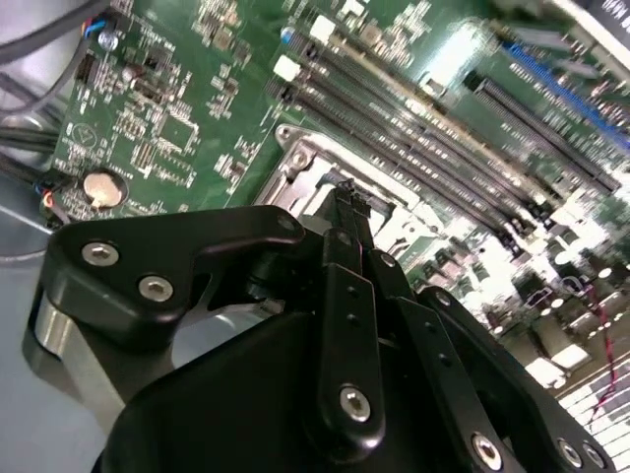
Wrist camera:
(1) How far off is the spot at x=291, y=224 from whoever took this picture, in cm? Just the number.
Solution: 11.9
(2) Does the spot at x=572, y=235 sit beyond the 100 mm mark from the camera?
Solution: yes
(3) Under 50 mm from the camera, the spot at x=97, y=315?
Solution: no
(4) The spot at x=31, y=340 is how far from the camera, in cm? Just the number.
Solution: 7.7
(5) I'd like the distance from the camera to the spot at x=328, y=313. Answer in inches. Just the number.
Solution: 3.2
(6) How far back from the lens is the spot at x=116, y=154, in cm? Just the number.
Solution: 20.0
